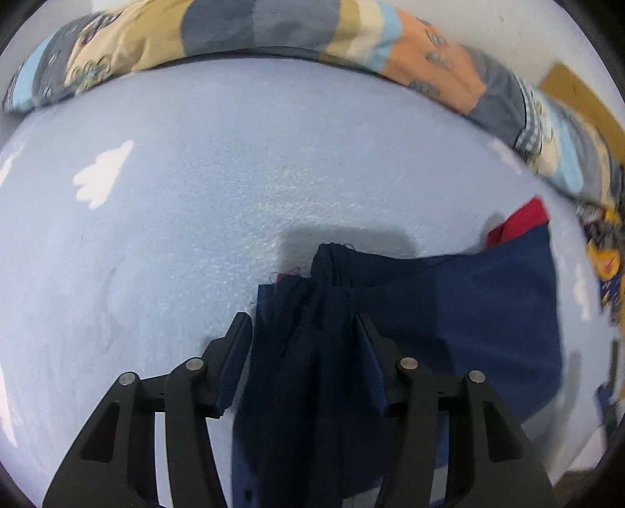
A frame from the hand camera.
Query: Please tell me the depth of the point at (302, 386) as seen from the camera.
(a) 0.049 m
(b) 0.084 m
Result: (b) 0.084 m
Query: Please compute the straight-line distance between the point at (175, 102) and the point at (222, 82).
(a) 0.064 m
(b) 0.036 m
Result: (a) 0.064 m
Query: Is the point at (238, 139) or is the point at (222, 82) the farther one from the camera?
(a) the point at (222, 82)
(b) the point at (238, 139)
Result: (a) the point at (222, 82)
